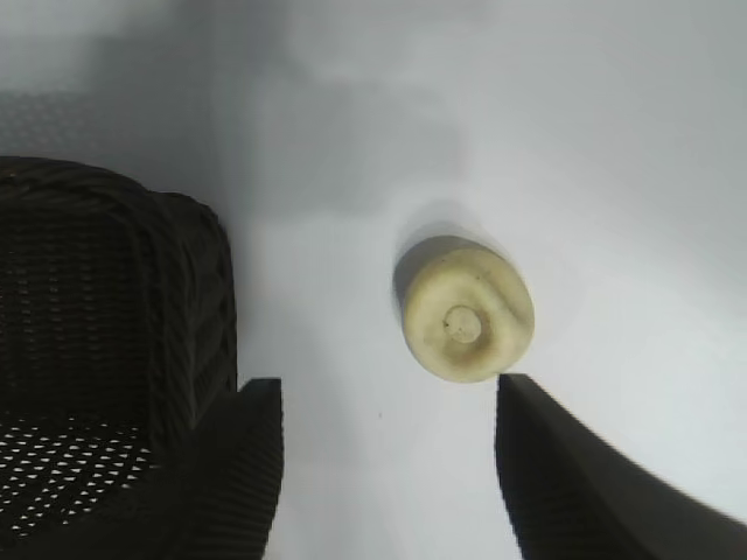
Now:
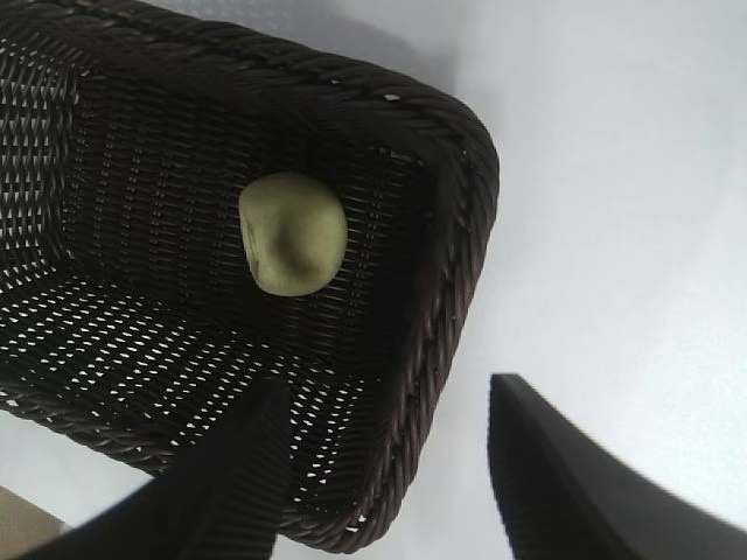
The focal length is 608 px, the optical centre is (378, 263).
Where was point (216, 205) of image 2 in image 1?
out of view
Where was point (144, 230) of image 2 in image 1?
out of view
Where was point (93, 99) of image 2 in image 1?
out of view
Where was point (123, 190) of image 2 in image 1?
out of view
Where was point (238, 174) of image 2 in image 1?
out of view
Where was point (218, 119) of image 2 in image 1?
out of view
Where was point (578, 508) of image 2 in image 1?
on the gripper
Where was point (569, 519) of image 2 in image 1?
on the gripper
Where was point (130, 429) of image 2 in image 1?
out of view
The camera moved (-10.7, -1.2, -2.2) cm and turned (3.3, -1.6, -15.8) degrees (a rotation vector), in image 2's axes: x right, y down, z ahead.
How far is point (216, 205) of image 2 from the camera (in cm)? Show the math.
In image 1: out of view, so can't triangulate
Depth ≈ 35.0 cm
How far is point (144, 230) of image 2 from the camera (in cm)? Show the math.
In image 1: out of view, so can't triangulate
Depth ≈ 36.6 cm
